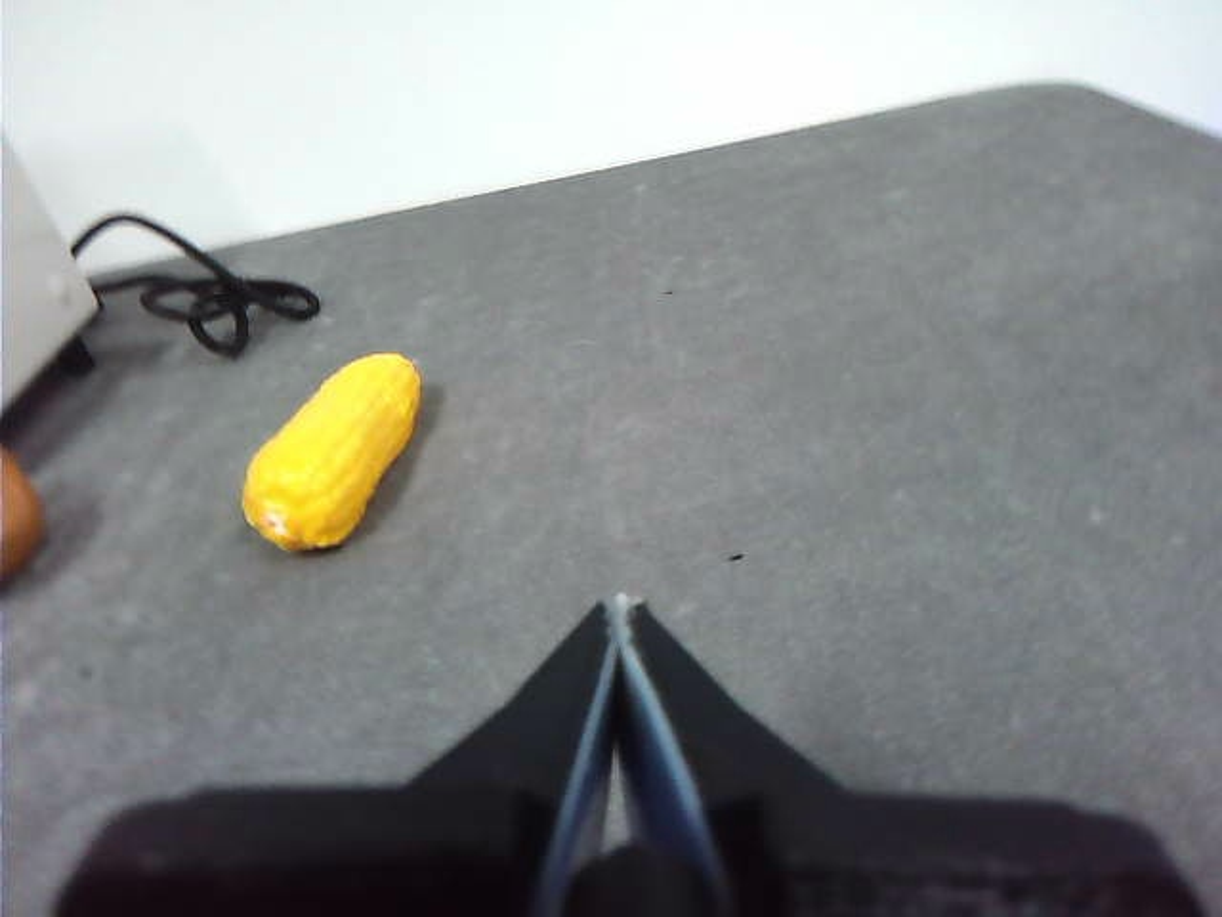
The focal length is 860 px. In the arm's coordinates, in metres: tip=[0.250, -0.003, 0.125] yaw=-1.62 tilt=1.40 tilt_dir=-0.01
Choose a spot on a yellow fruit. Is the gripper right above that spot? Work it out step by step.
Yellow fruit: pixel (333, 451)
Spot straight below the gripper: below the picture
Gap right in the picture: about -0.136 m
Gap up in the picture: about 0.204 m
Picture right, in the arm's axes = (cos(yaw), sin(yaw)) = (cos(-1.62), sin(-1.62)) = (-0.049, -0.999)
Picture up, in the arm's axes = (-sin(yaw), cos(yaw)) = (0.999, -0.049)
Move = gap right * picture right + gap up * picture up = -0.136 * (-0.049, -0.999) + 0.204 * (0.999, -0.049) = (0.210, 0.126) m
Goal = tip + move = (0.250, -0.003) + (0.210, 0.126) = (0.460, 0.123) m
Distance to move = sqrt(0.210^2 + 0.126^2) = 0.245 m
Lined up (within 0.02 m)? 0.245 >= 0.02, so no
